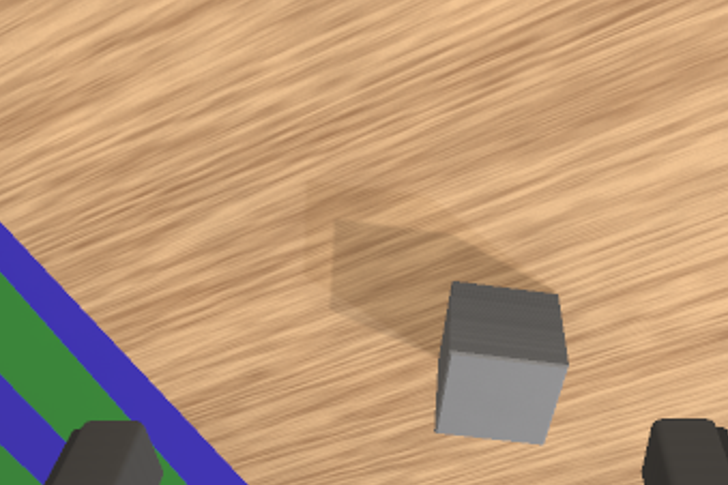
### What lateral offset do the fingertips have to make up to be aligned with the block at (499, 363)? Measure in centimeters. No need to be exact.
About 2 cm right.

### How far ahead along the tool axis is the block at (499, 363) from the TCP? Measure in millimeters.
Looks like 68 mm.

